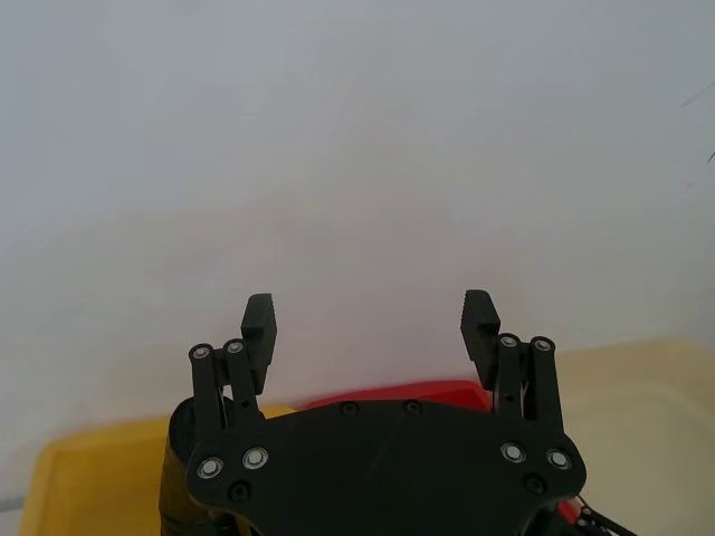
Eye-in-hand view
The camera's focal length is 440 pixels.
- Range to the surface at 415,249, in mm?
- 334 millimeters
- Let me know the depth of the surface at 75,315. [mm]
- 246 millimeters
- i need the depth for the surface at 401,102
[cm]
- 26.9 centimeters
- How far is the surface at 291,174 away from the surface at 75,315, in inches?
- 5.8 inches
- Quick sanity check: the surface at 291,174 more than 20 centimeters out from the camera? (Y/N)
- Y
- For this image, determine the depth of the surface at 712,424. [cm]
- 56.0 centimeters
